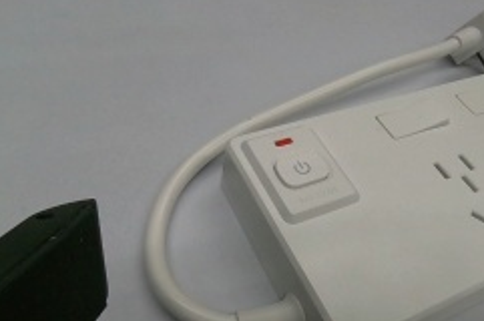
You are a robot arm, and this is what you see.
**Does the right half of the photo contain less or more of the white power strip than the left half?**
More

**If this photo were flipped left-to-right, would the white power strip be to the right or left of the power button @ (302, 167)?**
Left

